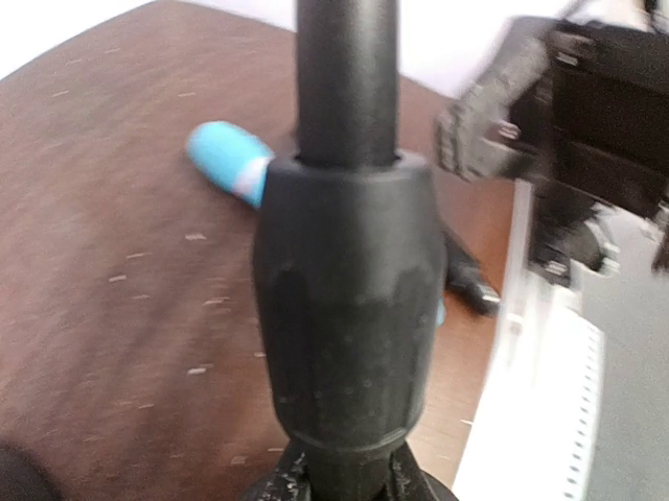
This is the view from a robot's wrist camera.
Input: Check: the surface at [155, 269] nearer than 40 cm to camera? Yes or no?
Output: Yes.
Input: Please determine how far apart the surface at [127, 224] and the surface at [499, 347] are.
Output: Approximately 31.2 cm.
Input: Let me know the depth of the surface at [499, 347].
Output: Approximately 26.2 cm.
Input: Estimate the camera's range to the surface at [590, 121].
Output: Approximately 10.3 cm.
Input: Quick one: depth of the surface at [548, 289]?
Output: Approximately 30.8 cm.
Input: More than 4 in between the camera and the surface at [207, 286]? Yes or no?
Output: Yes.
